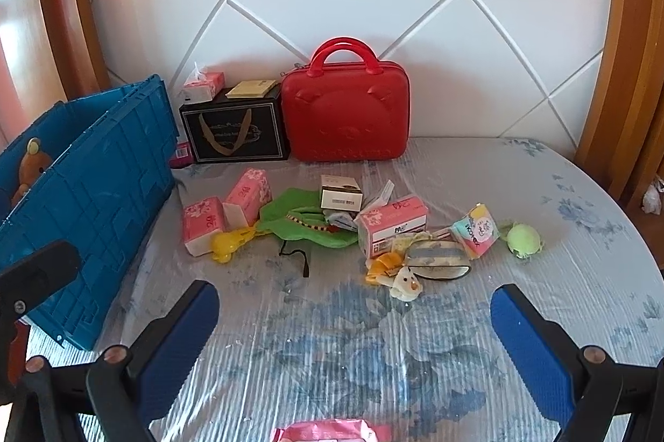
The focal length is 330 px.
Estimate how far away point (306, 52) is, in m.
0.805
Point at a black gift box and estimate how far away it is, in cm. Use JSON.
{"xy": [225, 130], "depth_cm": 80.7}
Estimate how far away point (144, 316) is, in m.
0.494
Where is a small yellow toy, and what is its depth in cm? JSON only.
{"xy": [225, 242], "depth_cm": 58.7}
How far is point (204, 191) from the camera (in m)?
0.776
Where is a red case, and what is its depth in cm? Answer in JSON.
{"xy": [347, 111], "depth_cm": 72.8}
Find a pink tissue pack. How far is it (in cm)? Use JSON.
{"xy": [249, 193], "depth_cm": 63.3}
